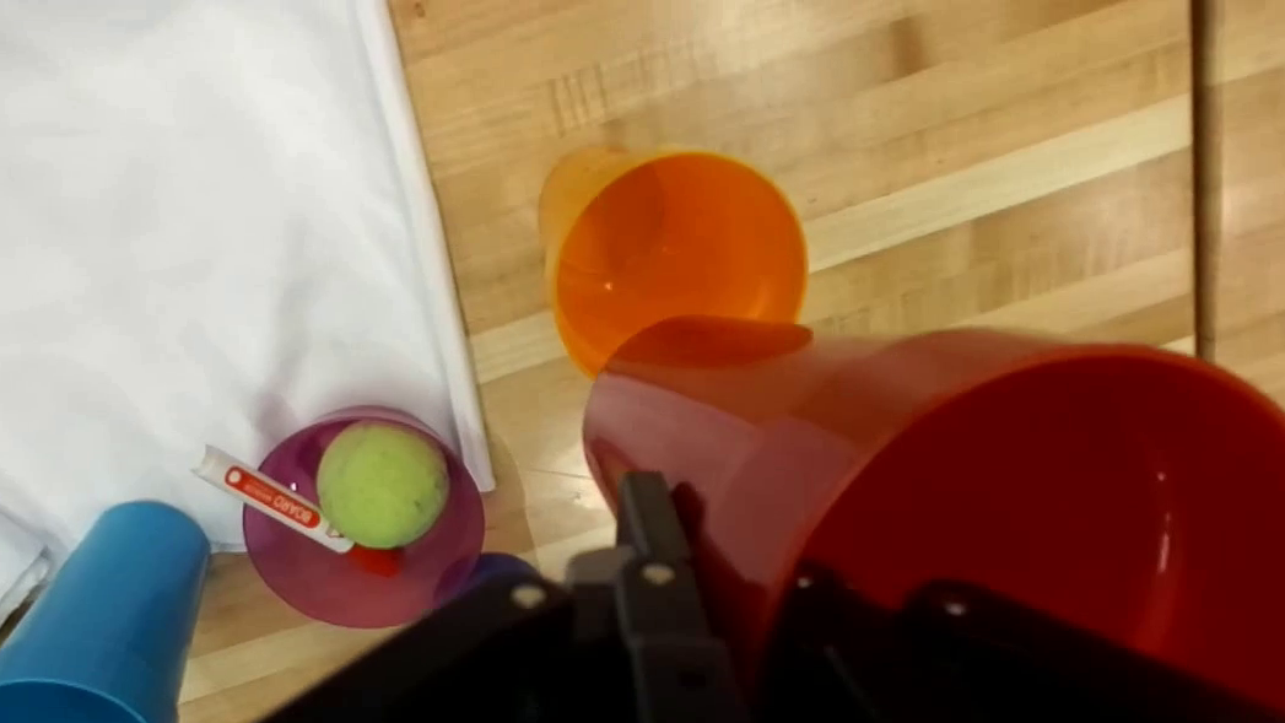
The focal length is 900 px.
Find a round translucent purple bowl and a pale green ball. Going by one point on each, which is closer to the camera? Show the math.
Round translucent purple bowl: pixel (347, 597), depth ~ 48.2 cm
Pale green ball: pixel (385, 468), depth ~ 42.3 cm
Comparison: 42.3 < 48.2
Closer: pale green ball
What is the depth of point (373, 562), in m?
0.480
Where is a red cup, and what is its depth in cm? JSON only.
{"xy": [1073, 474], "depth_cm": 17.5}
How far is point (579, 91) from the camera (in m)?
0.421
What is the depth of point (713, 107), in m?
0.430
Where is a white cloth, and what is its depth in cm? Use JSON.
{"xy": [85, 206], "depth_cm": 41.7}
